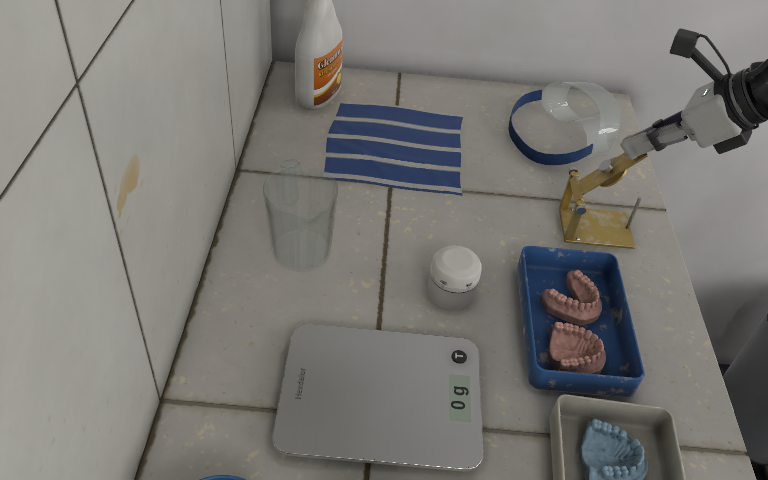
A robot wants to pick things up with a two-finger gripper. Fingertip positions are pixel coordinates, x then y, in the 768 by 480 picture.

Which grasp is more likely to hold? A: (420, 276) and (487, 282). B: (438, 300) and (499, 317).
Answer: A

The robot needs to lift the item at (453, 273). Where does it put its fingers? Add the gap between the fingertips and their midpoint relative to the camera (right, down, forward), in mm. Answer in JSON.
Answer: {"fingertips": [[422, 271], [486, 285]], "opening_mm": 82, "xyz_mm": [88, 48, 903]}

